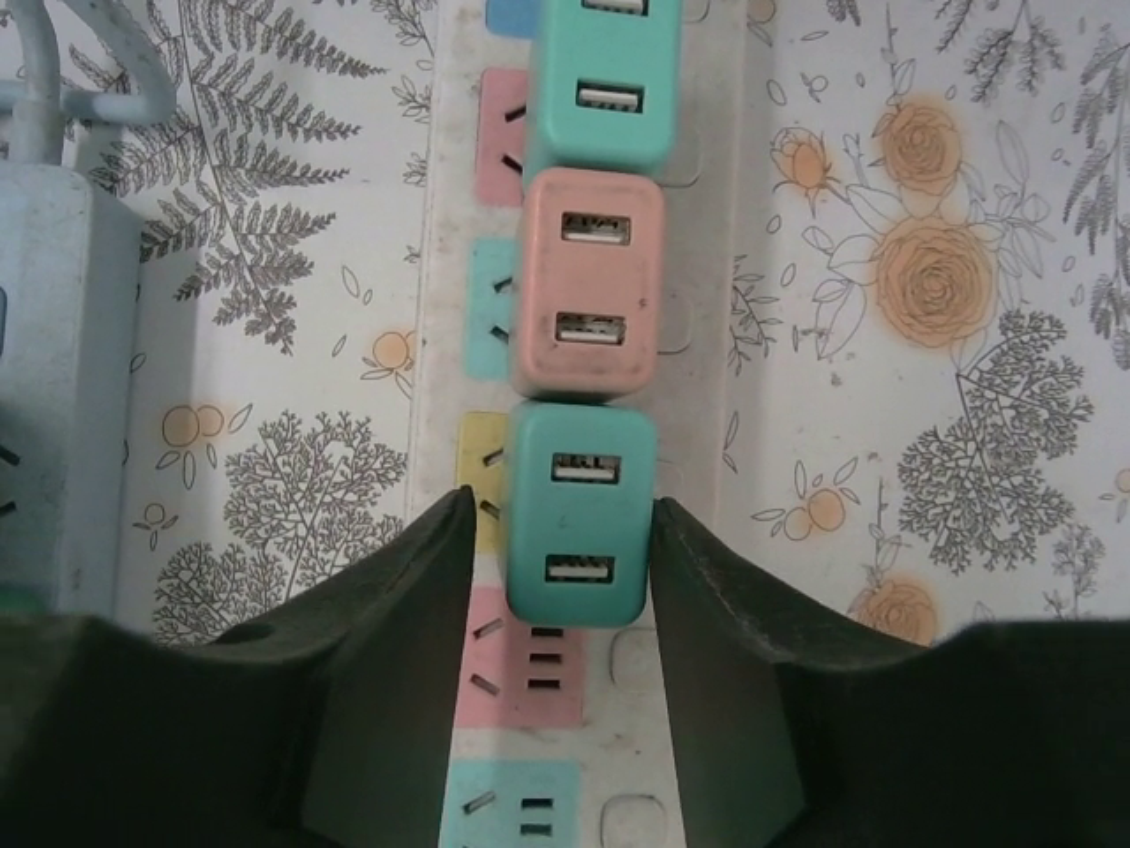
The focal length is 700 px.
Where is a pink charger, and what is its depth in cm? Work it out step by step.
Position in the image: (590, 239)
Edges: (580, 398), (597, 172)
Apparent size = sqrt((597 - 580)^2 + (398 - 172)^2) = 227 px
True size ≈ 4.0 cm
Distance = focal length * true size / apparent size = 700 * 4.0 / 227 = 12.3 cm
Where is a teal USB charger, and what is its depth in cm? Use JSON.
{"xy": [602, 110], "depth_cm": 12.4}
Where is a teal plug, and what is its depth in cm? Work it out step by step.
Position in the image: (578, 481)
Edges: (568, 625), (584, 407)
Apparent size = sqrt((584 - 568)^2 + (625 - 407)^2) = 219 px
True size ≈ 4.0 cm
Distance = focal length * true size / apparent size = 700 * 4.0 / 219 = 12.8 cm
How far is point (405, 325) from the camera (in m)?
0.19
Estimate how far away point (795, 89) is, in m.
0.21
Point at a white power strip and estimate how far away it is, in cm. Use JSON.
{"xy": [67, 237], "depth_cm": 15.8}
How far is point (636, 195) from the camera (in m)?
0.12
